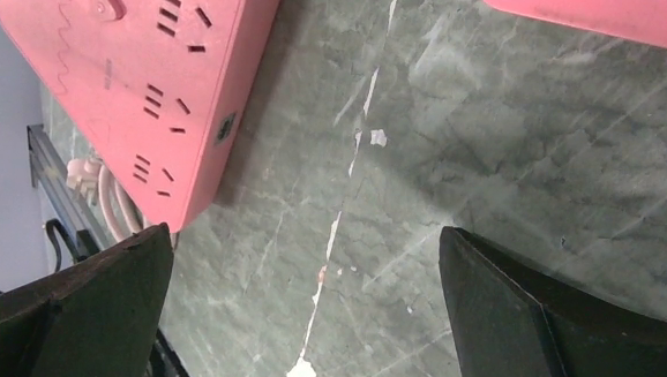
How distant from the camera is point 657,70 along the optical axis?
0.104 meters

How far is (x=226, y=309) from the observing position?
0.292 metres

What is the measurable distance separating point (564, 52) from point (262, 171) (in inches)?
5.73

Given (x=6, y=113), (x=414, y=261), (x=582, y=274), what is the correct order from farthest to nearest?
(x=6, y=113) > (x=414, y=261) > (x=582, y=274)

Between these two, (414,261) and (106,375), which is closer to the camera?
(106,375)

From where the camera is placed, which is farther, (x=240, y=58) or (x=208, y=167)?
(x=208, y=167)

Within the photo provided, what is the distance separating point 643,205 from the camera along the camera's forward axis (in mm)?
112

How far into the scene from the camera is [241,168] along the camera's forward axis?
9.70 inches

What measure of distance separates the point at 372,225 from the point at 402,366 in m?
0.053

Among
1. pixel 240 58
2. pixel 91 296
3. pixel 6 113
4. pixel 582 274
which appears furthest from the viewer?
pixel 6 113

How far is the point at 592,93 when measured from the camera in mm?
115

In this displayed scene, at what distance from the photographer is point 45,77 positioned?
234 millimetres

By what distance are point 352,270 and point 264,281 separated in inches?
2.81

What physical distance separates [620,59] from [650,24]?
0.021 meters

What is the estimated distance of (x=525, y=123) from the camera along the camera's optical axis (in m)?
0.129

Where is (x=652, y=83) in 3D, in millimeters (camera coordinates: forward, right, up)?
(105, 67, 22)

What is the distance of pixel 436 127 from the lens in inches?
5.93

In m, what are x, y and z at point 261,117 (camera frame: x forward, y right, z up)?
(0.223, -0.032, 0.032)

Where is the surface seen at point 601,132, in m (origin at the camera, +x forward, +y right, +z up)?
(0.115, 0.062, 0.013)

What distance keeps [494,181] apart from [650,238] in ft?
0.131

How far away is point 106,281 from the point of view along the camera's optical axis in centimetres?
10.6

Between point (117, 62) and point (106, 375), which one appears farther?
point (117, 62)

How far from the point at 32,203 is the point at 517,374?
74.2 cm
